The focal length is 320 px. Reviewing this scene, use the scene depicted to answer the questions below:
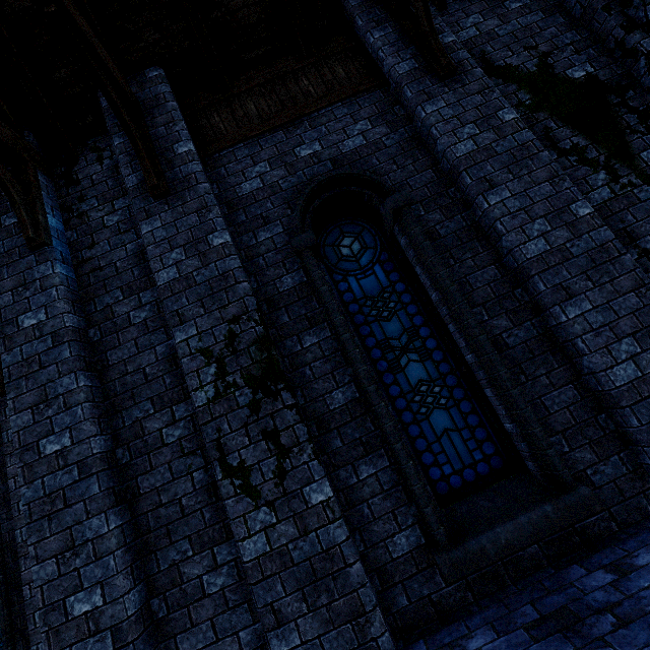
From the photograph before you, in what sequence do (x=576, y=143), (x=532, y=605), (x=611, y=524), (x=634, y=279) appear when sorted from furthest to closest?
1. (x=576, y=143)
2. (x=634, y=279)
3. (x=611, y=524)
4. (x=532, y=605)

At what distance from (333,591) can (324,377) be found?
1.91m

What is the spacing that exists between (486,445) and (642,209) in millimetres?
3347

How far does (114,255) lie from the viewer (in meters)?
4.25

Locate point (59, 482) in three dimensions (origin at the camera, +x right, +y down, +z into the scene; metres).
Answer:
(-2.66, 1.58, 3.26)

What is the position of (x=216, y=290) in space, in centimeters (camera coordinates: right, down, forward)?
(-123, -39, 368)

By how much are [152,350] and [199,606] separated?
2.65 metres

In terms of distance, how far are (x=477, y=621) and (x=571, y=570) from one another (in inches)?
36.8

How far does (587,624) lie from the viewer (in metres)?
2.29

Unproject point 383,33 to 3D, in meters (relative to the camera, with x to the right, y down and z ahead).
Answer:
(0.81, -4.06, 4.52)

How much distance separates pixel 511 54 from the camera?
182 inches

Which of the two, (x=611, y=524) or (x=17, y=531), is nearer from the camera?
(x=611, y=524)

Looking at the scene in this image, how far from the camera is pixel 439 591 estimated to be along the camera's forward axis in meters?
3.02

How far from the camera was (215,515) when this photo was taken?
3336 mm

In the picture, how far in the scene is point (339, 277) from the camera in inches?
173

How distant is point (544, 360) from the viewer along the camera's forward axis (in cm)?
349

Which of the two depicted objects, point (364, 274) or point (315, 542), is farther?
point (364, 274)

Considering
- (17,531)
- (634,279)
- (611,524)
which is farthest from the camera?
(17,531)

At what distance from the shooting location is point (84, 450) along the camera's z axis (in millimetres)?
3324

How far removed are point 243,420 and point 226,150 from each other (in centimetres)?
368

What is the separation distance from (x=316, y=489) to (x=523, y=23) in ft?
22.5

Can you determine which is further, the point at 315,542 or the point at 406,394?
the point at 406,394

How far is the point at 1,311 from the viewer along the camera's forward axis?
3826 millimetres
